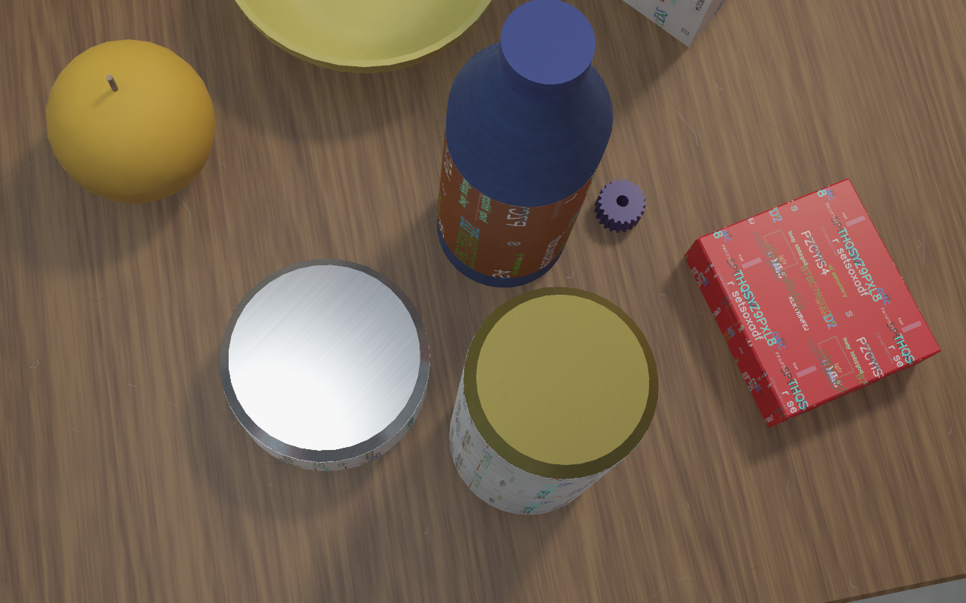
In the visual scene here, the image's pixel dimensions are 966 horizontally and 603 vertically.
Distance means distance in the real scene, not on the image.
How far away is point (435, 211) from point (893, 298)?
0.204 meters

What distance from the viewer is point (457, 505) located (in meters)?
0.506

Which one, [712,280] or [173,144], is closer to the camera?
[173,144]

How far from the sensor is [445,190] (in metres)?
0.474

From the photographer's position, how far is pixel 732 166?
558mm

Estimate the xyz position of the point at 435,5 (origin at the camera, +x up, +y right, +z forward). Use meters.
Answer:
(0.140, -0.023, 0.565)

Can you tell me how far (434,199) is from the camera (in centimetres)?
54.3

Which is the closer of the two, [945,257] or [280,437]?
[280,437]

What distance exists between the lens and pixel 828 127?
0.567 m

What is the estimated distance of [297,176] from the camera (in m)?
0.542

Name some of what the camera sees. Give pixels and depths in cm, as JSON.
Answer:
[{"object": "bottle", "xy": [521, 145], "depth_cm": 40.4}, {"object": "can", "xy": [325, 364], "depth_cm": 48.3}]

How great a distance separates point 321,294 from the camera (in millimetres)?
491

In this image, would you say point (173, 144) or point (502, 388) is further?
point (173, 144)

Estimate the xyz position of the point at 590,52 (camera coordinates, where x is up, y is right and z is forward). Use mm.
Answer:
(78, 34, 377)

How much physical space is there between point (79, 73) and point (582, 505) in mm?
273

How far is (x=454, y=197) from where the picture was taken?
1.522 feet

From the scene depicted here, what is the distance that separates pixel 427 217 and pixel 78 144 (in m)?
0.152

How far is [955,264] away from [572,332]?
24.1 centimetres
